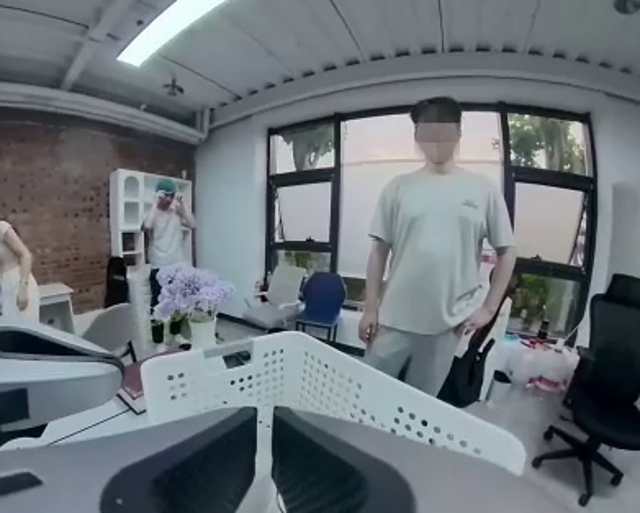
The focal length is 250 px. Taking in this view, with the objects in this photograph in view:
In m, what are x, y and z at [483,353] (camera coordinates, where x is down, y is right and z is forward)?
(0.496, 0.919, 1.220)

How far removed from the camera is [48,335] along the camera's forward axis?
3.65 inches

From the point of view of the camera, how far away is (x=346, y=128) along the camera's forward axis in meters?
2.703

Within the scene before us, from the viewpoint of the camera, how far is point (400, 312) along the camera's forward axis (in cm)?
94.9

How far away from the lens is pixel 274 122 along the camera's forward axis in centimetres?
284.0

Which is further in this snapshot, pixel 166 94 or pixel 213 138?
pixel 213 138

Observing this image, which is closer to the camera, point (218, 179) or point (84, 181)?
point (84, 181)

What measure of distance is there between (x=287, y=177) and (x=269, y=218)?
556mm

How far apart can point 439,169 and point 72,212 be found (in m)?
3.069

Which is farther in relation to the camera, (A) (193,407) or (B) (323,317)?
(B) (323,317)

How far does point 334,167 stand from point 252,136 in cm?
109.1

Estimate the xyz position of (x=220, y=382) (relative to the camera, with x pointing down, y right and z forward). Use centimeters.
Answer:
(18.4, -14.2, 31.1)

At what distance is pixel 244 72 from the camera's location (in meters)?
2.234

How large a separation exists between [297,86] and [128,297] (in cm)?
285.7

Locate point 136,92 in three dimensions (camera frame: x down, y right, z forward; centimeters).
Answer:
(-197.4, -197.0, 212.4)

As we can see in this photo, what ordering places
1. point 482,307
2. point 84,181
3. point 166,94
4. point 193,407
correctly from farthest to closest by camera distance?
1. point 166,94
2. point 84,181
3. point 482,307
4. point 193,407

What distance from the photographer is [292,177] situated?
9.742 feet

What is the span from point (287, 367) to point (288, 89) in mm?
2908

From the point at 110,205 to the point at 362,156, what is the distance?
2.821 m

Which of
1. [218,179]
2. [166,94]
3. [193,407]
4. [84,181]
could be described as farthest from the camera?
[218,179]

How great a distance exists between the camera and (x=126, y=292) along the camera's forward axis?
2033mm

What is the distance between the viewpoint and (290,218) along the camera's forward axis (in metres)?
3.096

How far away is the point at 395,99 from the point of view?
91.21 inches
